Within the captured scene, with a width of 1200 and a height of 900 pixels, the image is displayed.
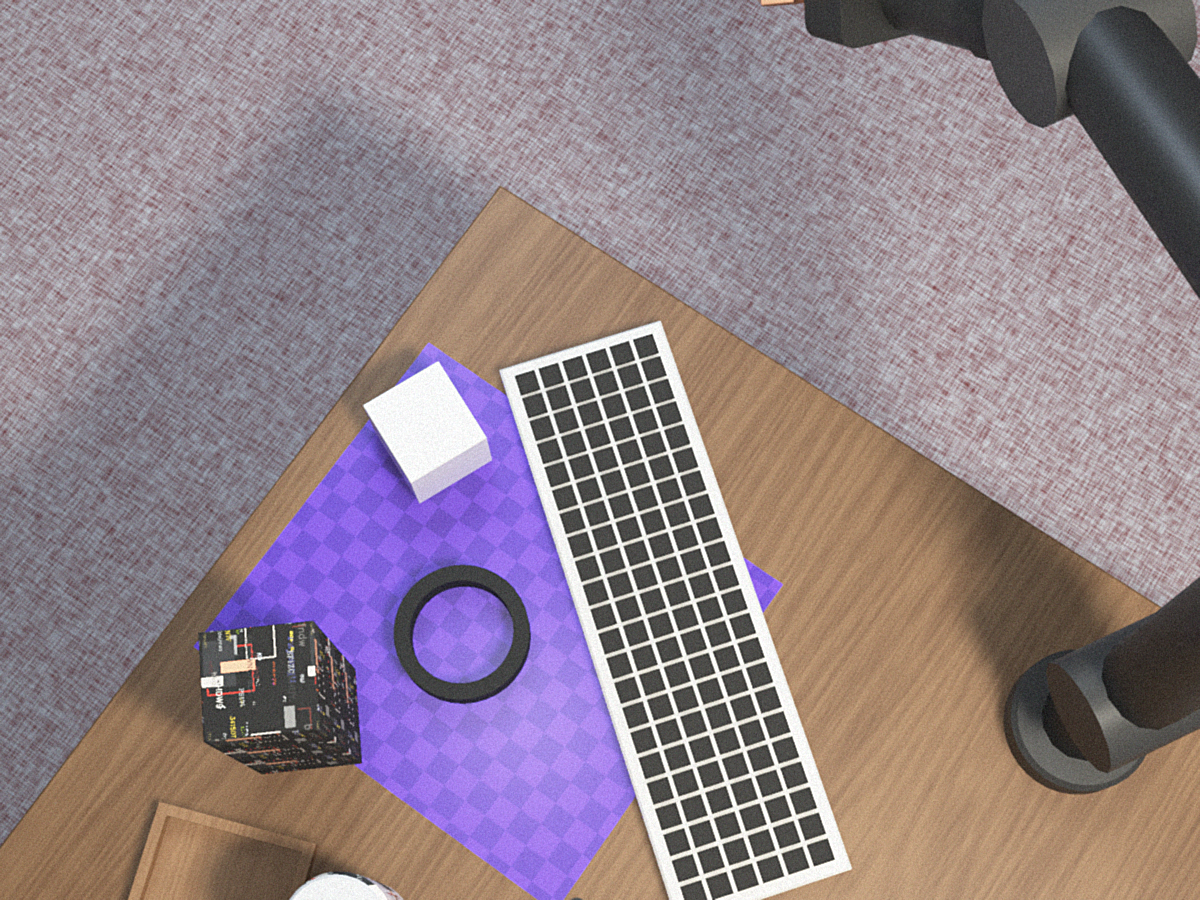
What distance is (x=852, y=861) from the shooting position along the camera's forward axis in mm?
1336

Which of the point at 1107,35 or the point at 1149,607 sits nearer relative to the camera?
the point at 1107,35

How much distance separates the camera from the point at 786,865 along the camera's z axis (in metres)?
1.319

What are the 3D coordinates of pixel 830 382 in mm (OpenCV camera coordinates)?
(258, -76, 2086)

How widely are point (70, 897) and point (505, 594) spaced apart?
1.243ft

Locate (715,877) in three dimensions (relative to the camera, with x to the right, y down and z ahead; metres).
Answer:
(0.082, 0.303, 1.318)

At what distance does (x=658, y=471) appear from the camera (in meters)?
1.398

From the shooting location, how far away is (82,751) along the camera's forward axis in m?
1.363

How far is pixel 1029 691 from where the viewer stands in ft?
4.373

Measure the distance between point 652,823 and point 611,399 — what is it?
12.51 inches

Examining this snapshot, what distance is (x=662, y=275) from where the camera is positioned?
2.123 metres

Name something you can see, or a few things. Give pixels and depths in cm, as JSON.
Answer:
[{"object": "keyboard", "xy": [673, 622], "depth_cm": 137.0}]

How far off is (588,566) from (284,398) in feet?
2.629

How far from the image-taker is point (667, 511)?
1.390 metres

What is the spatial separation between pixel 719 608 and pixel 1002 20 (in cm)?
52.8

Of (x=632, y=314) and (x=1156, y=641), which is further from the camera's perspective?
(x=632, y=314)

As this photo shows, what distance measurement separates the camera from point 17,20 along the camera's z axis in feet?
7.281
